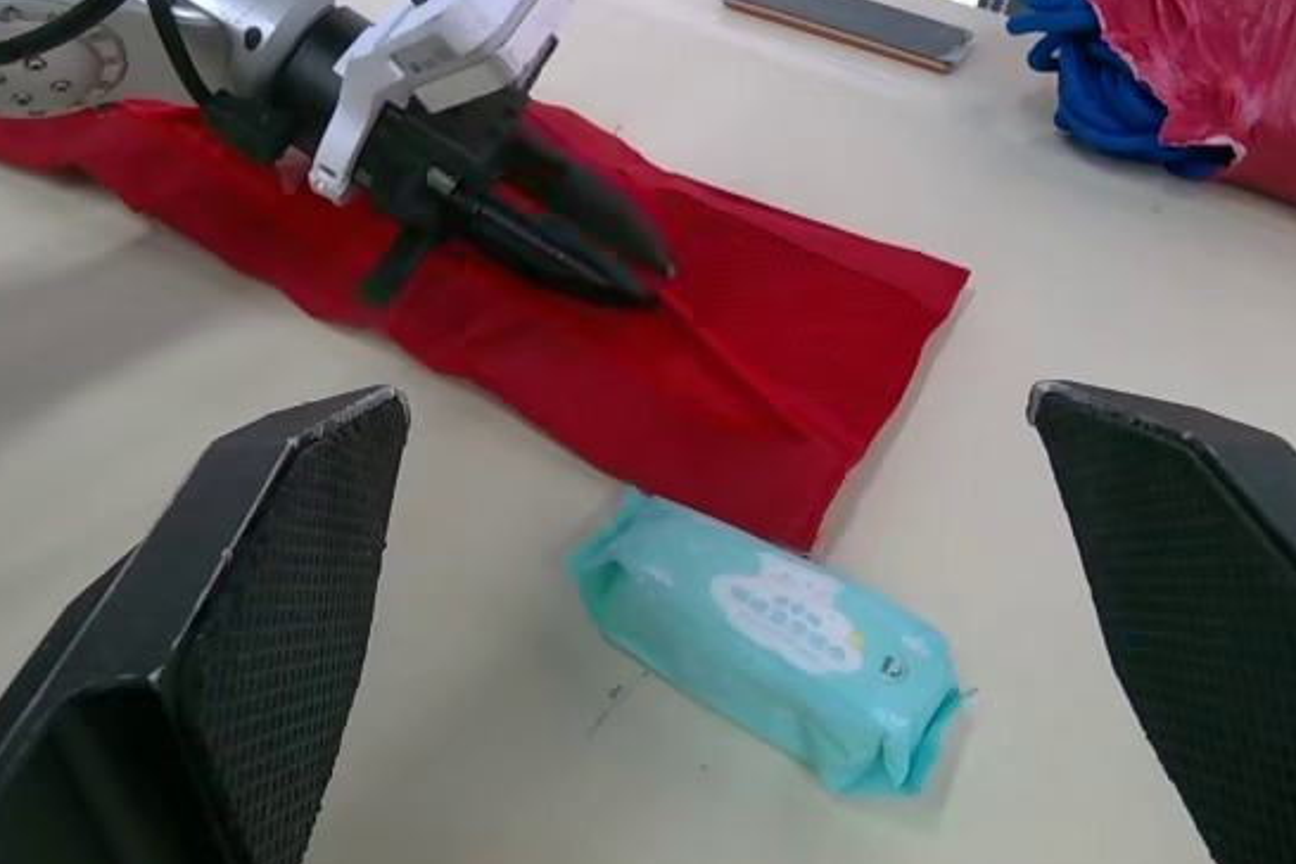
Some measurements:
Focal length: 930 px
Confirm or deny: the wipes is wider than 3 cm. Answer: yes
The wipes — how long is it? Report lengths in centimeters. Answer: around 9.8 cm
